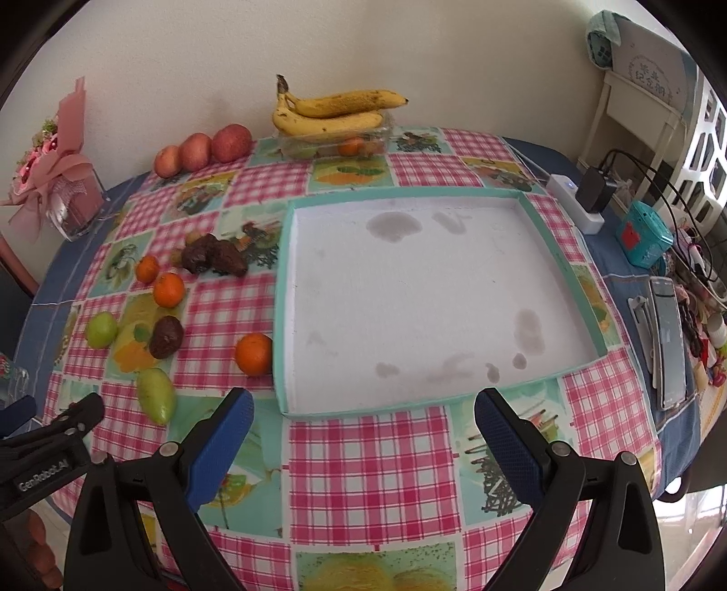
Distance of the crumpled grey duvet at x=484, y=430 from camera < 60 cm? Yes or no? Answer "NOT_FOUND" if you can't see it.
NOT_FOUND
Give the pixel coordinates of a white tray. Answer "NOT_FOUND" if you can't see it.
x=423, y=291
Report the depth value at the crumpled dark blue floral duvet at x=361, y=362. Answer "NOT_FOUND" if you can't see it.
NOT_FOUND
